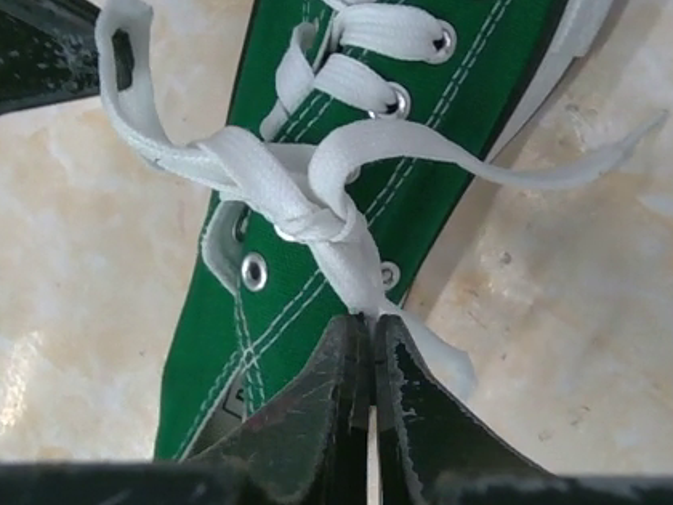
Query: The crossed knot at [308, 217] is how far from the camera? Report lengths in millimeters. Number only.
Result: 144
